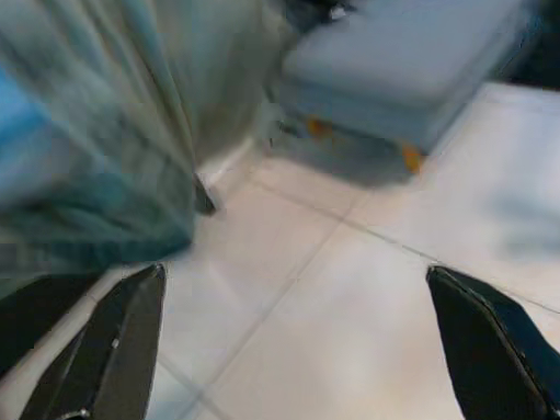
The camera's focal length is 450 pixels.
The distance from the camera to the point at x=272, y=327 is 986 mm.
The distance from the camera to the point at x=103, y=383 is 69 mm.
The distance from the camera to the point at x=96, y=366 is 71 mm.
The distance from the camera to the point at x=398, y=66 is 893 mm.
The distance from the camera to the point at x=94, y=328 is 81 mm.
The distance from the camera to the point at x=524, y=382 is 73 mm.
